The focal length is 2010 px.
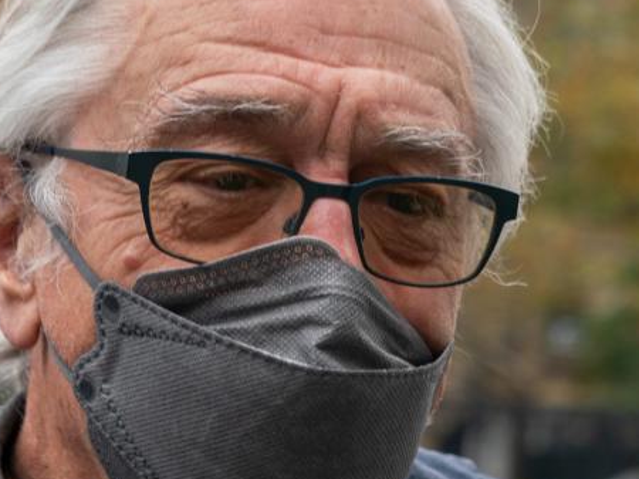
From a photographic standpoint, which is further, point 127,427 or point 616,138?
point 616,138

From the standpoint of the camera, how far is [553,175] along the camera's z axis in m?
21.9

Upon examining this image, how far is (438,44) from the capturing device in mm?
2139

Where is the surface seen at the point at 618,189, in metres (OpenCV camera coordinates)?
(3.33, -0.55, 22.42)

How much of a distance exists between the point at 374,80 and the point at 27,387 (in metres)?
0.53

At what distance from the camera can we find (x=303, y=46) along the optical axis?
6.68ft

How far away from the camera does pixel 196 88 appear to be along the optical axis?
6.61 feet

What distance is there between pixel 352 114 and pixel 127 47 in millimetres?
245

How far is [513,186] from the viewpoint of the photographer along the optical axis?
2.28 metres

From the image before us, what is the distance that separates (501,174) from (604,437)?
1017 inches

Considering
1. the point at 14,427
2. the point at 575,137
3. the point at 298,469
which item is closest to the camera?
the point at 298,469

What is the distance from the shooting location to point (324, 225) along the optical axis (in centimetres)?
197

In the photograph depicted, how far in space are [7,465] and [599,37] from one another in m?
19.5

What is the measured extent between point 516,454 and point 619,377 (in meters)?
11.0

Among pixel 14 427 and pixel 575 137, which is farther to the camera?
pixel 575 137

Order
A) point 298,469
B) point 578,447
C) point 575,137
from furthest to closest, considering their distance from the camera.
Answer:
point 578,447, point 575,137, point 298,469

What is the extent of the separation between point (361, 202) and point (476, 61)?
1.00ft

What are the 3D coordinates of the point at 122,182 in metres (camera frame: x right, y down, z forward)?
(-0.20, -0.06, 2.03)

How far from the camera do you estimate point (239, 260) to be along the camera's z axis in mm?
1904

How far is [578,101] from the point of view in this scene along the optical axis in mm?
20565

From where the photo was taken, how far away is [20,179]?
2.15m

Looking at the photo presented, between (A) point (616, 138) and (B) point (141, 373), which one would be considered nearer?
(B) point (141, 373)

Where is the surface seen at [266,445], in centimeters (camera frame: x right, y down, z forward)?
(-5, 19, 184)
